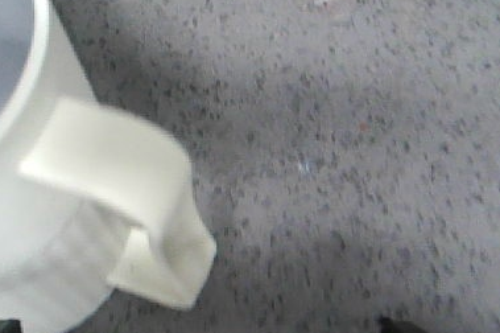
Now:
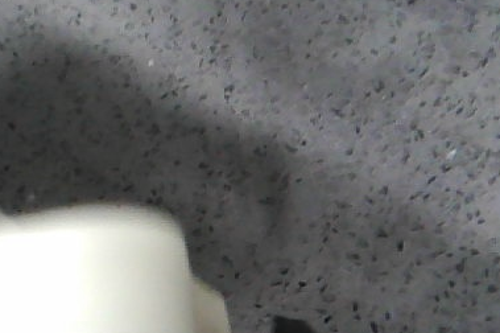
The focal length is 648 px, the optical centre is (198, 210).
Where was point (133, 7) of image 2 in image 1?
out of view
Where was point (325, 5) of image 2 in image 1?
out of view
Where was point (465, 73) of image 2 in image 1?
out of view
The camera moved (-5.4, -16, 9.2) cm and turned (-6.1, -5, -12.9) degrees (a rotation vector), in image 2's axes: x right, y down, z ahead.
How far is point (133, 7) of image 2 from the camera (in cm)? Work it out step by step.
Match in image 1: out of view, so can't triangulate
Depth by eye: about 20.1 cm
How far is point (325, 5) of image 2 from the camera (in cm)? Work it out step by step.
Match in image 1: out of view, so can't triangulate
Depth by eye: about 19.3 cm
